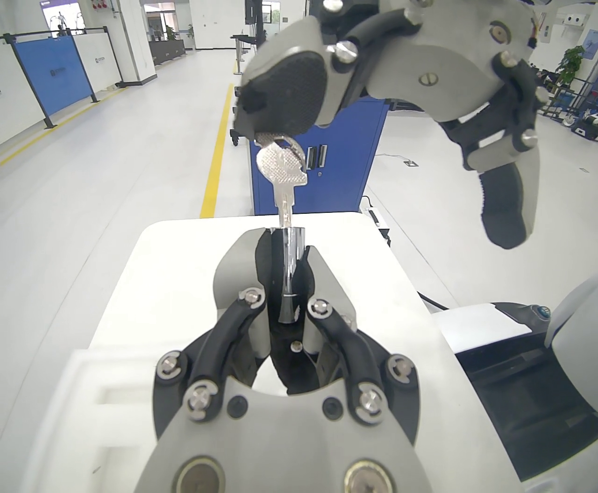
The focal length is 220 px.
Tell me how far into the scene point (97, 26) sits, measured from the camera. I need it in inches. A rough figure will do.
It's roughly 150 in from the lens.

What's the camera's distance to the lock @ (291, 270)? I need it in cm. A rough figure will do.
It's about 11 cm away.

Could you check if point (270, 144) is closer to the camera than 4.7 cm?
no

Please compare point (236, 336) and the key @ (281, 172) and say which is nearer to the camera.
Looks like point (236, 336).

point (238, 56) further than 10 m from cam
no

